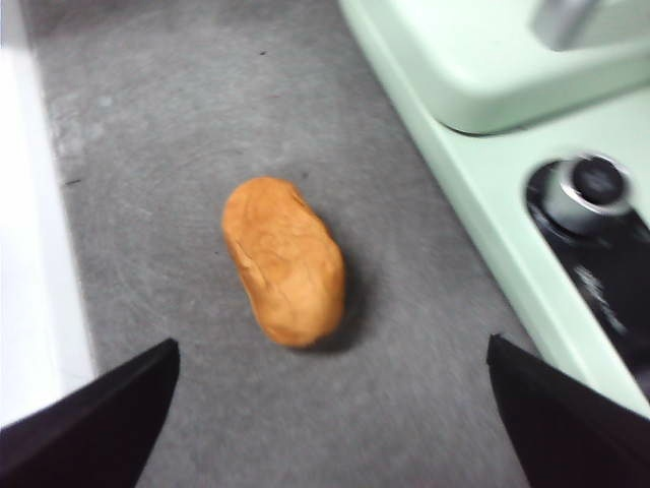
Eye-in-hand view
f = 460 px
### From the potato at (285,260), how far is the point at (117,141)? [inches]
That's roughly 6 inches.

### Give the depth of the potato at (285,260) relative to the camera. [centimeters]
Approximately 22 centimeters.

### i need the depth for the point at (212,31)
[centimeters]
The depth is 34 centimeters.

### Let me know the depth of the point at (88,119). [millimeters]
About 307 millimeters from the camera.

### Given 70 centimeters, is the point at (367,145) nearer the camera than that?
Yes.

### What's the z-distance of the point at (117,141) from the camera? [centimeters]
30 centimeters, roughly.

